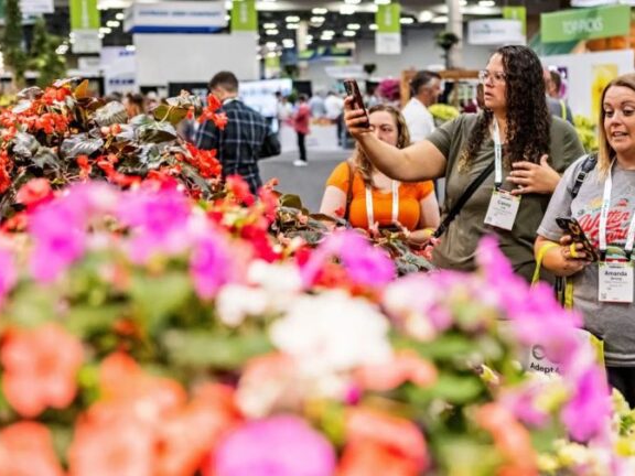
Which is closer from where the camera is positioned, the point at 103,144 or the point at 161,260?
the point at 161,260

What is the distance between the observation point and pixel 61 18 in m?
33.7

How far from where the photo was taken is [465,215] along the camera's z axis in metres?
2.97

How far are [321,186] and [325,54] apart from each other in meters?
24.6

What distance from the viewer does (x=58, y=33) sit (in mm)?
36595

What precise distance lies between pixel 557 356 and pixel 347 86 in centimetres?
187

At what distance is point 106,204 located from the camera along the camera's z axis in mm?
753

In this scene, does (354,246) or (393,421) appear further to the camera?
(354,246)

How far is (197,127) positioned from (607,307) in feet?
13.2

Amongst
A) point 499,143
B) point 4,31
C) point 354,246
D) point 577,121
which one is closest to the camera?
point 354,246

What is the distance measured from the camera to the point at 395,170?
2894 mm

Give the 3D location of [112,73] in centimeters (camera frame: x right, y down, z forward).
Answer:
(-410, -331, 1962)

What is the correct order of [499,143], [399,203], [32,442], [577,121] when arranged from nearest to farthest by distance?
[32,442], [499,143], [399,203], [577,121]

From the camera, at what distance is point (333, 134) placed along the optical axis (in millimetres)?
26470

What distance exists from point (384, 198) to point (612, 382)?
145cm

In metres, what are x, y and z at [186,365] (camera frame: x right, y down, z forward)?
(-0.09, 0.08, 0.65)

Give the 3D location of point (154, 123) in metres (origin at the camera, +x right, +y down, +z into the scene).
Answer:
(-0.39, -0.27, 2.31)

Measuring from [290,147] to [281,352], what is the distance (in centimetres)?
2640

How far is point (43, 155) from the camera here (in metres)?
2.12

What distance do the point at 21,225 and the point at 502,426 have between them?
1.71 ft

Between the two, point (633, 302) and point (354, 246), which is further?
point (633, 302)

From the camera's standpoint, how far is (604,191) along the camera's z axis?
7.77 ft

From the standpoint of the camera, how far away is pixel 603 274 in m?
2.34
